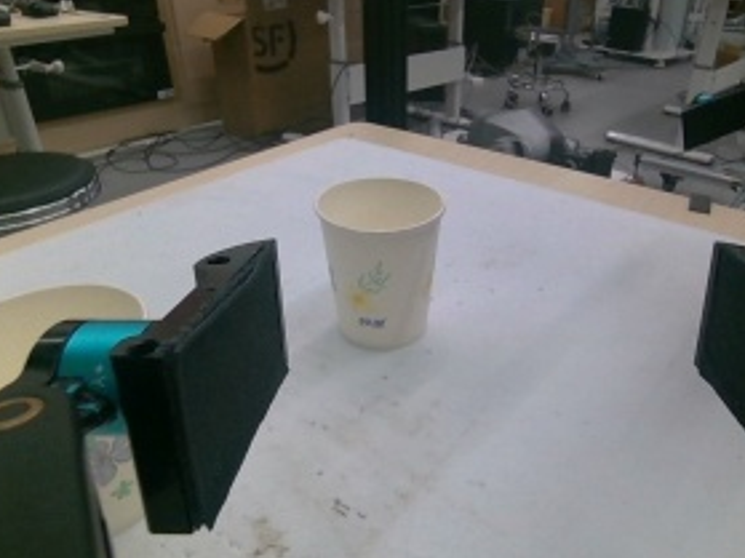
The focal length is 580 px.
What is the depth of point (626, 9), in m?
4.664
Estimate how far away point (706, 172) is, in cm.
235.0
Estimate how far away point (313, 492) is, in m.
0.247
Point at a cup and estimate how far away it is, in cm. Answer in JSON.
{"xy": [380, 212], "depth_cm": 34.7}
